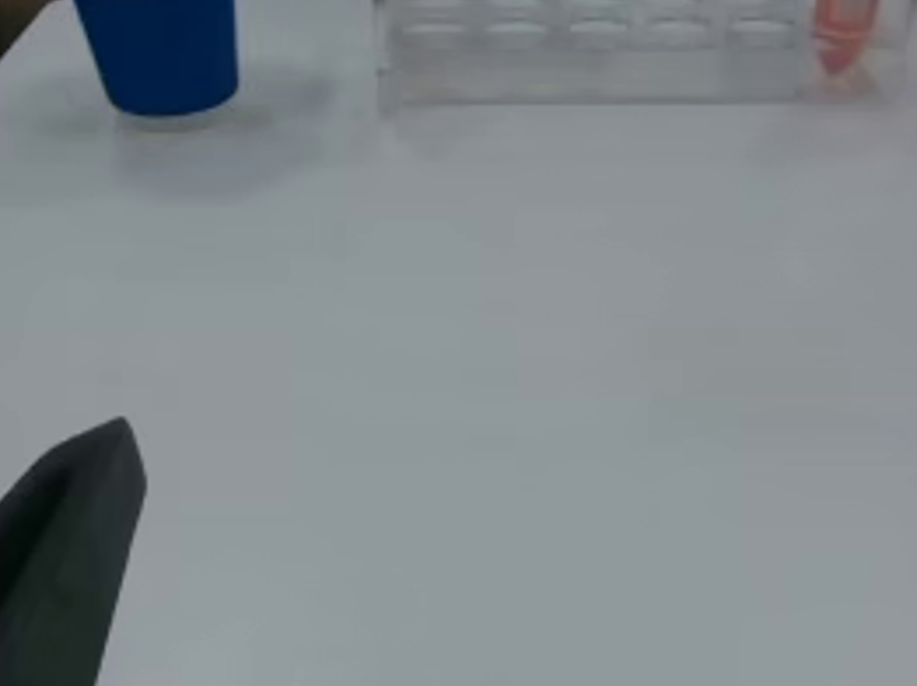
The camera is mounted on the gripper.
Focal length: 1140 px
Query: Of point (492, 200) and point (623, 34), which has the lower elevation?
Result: Point (492, 200)
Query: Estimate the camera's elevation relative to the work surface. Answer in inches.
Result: 8.6 in
